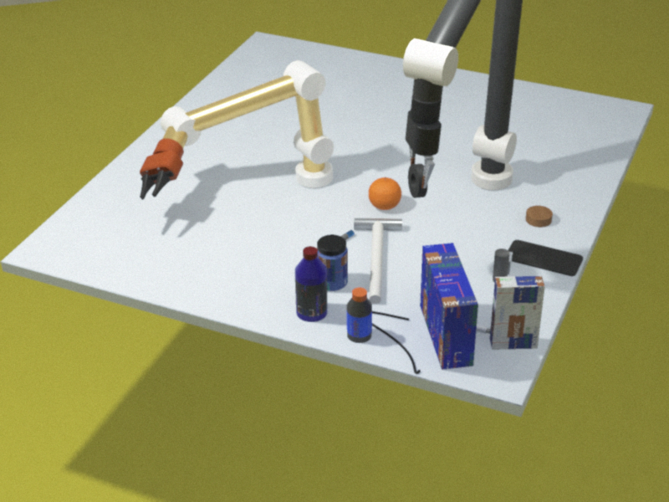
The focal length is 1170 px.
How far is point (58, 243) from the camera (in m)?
2.641
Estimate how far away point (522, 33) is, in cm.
511.2
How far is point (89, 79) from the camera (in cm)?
480.9
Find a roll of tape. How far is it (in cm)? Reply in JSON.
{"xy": [416, 181], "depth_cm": 236.9}
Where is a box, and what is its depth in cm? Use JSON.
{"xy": [517, 312], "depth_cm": 227.2}
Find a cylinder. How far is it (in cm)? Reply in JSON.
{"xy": [538, 216], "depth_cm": 267.2}
